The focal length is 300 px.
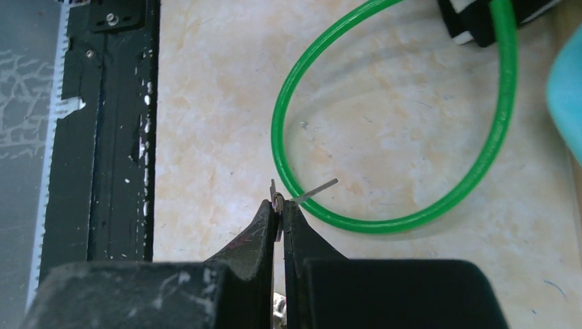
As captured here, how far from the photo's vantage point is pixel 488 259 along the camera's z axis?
0.26m

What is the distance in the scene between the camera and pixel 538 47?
11.39 inches

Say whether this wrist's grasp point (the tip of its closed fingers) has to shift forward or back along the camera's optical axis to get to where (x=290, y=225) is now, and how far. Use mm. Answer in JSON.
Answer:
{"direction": "back", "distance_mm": 41}

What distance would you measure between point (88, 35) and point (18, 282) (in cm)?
29.2

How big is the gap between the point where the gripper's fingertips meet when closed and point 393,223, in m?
0.15

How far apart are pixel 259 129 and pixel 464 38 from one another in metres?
0.22

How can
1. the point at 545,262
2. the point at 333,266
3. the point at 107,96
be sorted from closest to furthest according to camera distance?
1. the point at 333,266
2. the point at 545,262
3. the point at 107,96

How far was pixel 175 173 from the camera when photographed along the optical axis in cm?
31.6

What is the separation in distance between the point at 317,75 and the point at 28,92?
0.35 meters

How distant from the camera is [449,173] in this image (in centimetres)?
27.6

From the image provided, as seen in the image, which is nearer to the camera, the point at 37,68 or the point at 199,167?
the point at 199,167

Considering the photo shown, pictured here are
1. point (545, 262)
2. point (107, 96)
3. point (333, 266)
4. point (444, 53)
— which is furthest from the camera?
point (107, 96)

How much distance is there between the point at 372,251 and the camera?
271mm

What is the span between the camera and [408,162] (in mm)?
284

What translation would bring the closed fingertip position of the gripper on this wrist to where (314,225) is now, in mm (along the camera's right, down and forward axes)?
(26, 36, 135)

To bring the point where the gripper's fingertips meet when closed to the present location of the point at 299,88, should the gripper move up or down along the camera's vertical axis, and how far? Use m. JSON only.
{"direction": "up", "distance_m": 0.104}

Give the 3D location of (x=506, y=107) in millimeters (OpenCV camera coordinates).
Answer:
(180, -49, 245)

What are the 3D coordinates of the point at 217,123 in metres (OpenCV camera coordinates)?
(-0.079, -0.047, 0.322)

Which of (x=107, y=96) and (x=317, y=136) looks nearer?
(x=317, y=136)

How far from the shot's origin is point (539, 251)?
252 mm

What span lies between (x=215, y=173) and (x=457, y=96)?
0.26m

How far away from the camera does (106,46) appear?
0.36 m

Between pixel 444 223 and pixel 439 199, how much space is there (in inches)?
0.86

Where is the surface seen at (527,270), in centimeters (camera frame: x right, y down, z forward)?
(20.1, 8.9, 25.0)

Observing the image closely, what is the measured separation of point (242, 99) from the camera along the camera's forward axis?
32.4 centimetres

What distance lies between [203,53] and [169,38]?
0.168 ft
